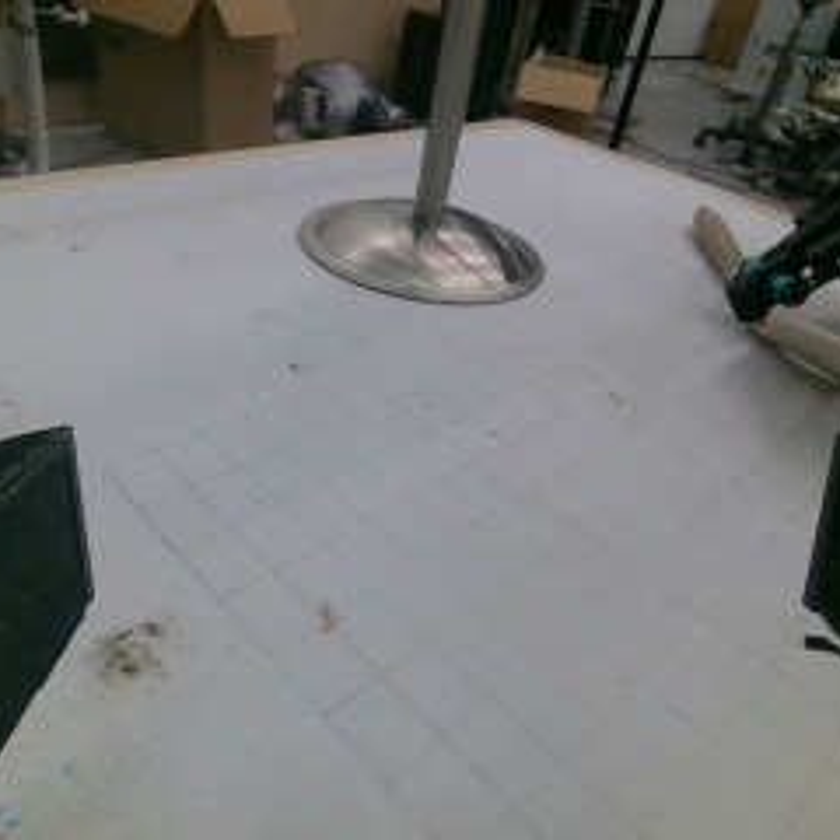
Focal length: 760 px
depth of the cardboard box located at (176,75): 210 cm
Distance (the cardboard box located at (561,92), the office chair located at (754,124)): 130 cm
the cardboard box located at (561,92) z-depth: 257 cm
